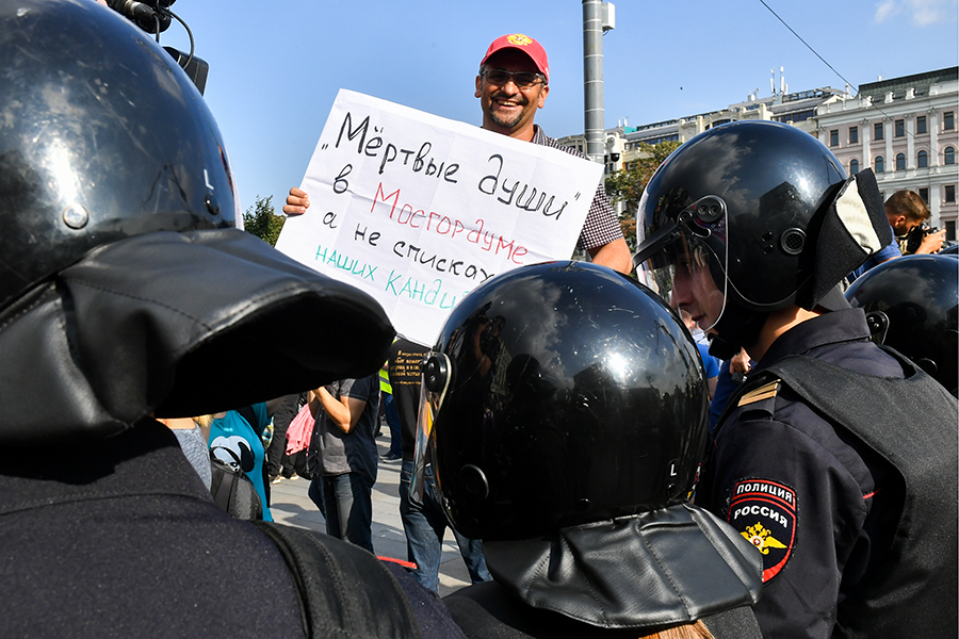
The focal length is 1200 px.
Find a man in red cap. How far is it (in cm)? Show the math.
Location: (514, 119)
Opposite edges: (478, 75), (632, 266)
Apparent span = sqrt((632 - 478)**2 + (266 - 75)**2) = 245 px
Real span ~ 67.8 cm
Depth = focal length * real span / apparent span = 1200 * 67.8 / 245 = 332.1 cm
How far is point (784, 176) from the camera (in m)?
2.452
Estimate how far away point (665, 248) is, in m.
2.558
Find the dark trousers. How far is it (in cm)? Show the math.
Location: (345, 507)
Opposite edges: (328, 475), (371, 552)
Apparent span = sqrt((371 - 328)**2 + (552 - 475)**2) = 88 px
Real span ~ 31.6 cm
Depth = focal length * real span / apparent span = 1200 * 31.6 / 88 = 430.9 cm
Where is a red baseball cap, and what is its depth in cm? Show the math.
Location: (522, 47)
Opposite edges: (492, 42), (549, 63)
Apparent span = sqrt((549 - 492)**2 + (63 - 42)**2) = 61 px
Real span ~ 16.6 cm
Depth = focal length * real span / apparent span = 1200 * 16.6 / 61 = 326.6 cm
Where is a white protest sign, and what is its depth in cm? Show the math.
Location: (429, 208)
Opposite edges: (286, 224), (586, 208)
Apparent span = sqrt((586 - 286)**2 + (224 - 208)**2) = 300 px
Real span ~ 79.3 cm
Depth = focal length * real span / apparent span = 1200 * 79.3 / 300 = 317.2 cm
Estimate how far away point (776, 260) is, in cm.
244.6
